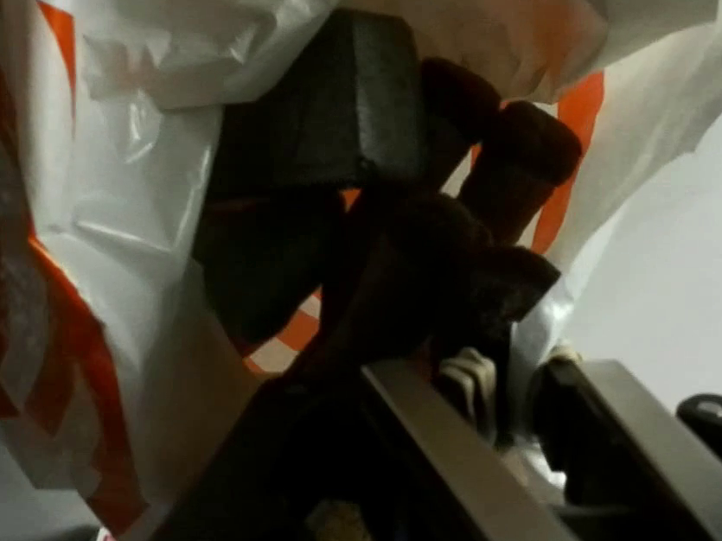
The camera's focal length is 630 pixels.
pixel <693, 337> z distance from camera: 16.5 in.
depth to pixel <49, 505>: 17.8 in.
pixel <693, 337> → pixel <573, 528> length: 15.6 in.
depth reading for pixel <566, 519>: 3.2 in.
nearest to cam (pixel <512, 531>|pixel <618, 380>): Pixel <512, 531>.
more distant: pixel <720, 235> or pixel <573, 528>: Pixel <720, 235>.
